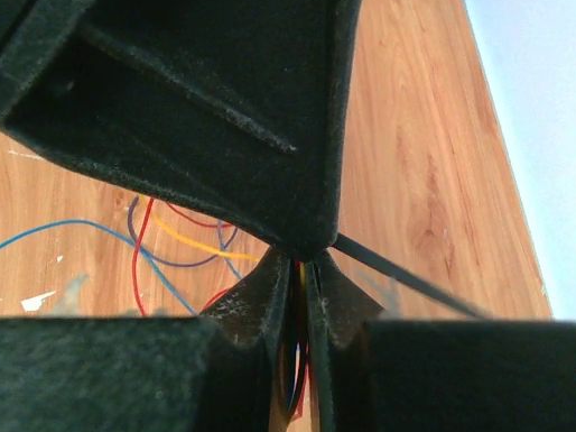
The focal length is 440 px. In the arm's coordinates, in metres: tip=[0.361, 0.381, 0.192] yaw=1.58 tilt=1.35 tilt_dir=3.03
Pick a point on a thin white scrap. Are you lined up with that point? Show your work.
Thin white scrap: pixel (31, 304)
Where the gripper would land if it went straight down: (167, 317)
Error right in the picture ≈ -0.078 m
Error up in the picture ≈ 0.001 m
Picture right, in the arm's axes = (cos(yaw), sin(yaw)) = (cos(1.58), sin(1.58)) = (-0.009, 1.000)
Picture up, in the arm's axes = (-sin(yaw), cos(yaw)) = (-1.000, -0.009)
Move = error right × picture right + error up × picture up = -0.078 × (-0.009, 1.000) + 0.001 × (-1.000, -0.009) = (0.000, -0.078) m
Goal = tip + move = (0.361, 0.381) + (0.000, -0.078) = (0.361, 0.303) m
Distance to move = √(0.000² + (-0.078)²) = 0.078 m
Lined up (within 0.02 m)? 0.078 ≥ 0.02, so no
